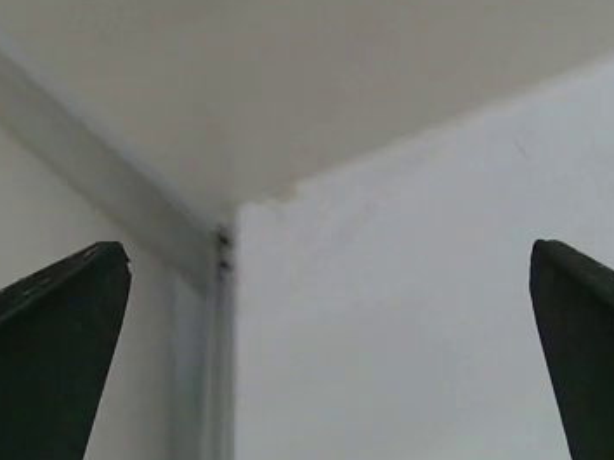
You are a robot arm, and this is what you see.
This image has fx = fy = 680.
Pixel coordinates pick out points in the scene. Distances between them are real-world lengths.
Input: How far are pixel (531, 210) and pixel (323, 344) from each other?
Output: 0.205 m
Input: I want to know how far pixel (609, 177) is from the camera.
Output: 0.527 m
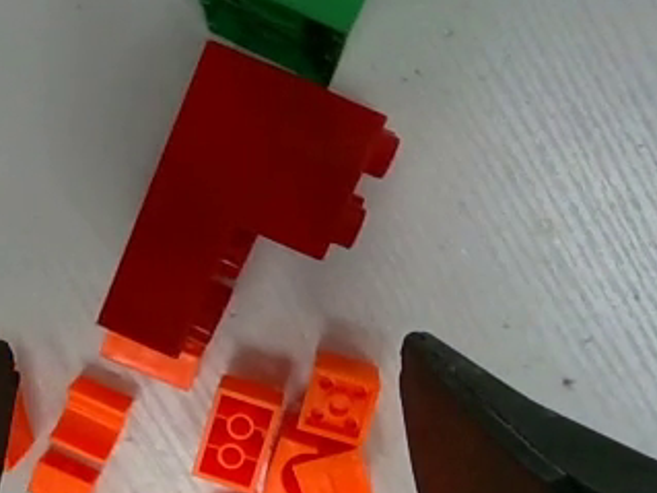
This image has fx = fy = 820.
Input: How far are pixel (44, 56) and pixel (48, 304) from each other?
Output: 0.061 m
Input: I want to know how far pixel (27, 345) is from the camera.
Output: 0.202 m
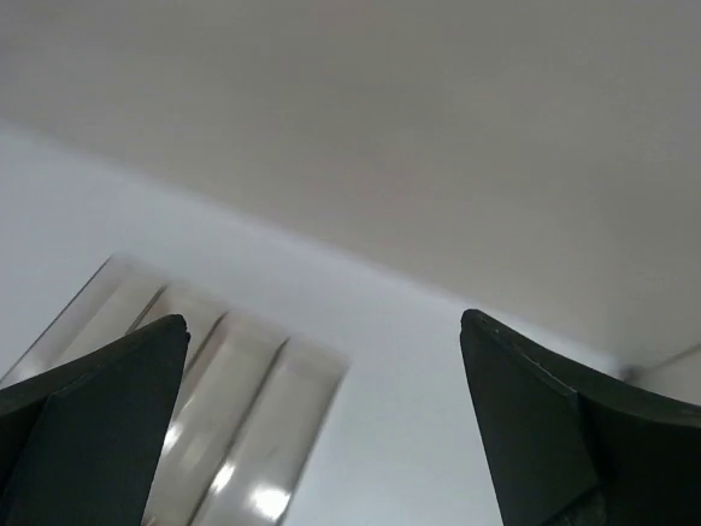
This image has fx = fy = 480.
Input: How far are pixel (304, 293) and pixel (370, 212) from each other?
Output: 0.150 m
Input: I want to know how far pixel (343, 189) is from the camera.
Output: 0.597 m
